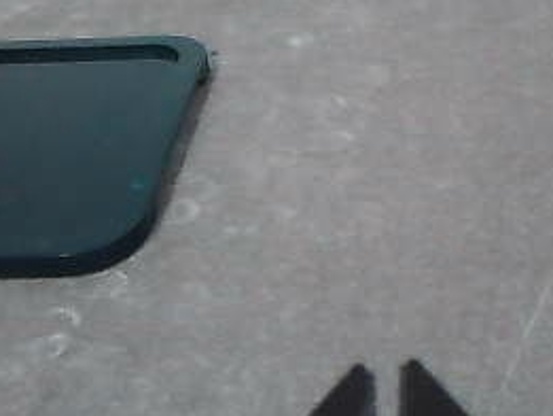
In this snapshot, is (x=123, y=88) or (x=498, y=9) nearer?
(x=123, y=88)

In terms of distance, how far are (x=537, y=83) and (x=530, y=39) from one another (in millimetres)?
42

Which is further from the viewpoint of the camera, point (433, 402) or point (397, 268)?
point (397, 268)

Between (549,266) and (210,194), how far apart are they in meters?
0.128

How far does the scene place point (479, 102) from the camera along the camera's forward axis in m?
0.391

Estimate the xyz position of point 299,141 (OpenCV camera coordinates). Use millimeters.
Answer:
(9, -27, 381)

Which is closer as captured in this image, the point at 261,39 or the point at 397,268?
the point at 397,268

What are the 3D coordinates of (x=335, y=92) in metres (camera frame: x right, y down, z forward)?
(0.025, -0.050, 0.410)

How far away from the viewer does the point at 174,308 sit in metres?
0.310

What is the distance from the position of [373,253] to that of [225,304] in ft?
0.171

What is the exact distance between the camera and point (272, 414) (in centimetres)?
27.0

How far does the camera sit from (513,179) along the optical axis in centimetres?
34.6

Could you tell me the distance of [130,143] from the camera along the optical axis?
0.383m

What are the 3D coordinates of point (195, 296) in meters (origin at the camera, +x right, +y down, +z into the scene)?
(-0.026, 0.028, 0.314)

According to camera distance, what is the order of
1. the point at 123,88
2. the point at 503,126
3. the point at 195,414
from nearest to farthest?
the point at 195,414 → the point at 503,126 → the point at 123,88

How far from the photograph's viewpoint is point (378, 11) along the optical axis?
47.0cm

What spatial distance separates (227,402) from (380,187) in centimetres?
10.9

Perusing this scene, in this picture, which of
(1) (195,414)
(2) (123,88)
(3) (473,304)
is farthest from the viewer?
(2) (123,88)

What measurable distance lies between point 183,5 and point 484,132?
194mm

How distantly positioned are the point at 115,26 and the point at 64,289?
0.641 ft

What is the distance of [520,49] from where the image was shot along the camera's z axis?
1.391 ft

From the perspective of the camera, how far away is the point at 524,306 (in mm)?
292

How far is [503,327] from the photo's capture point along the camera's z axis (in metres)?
0.286
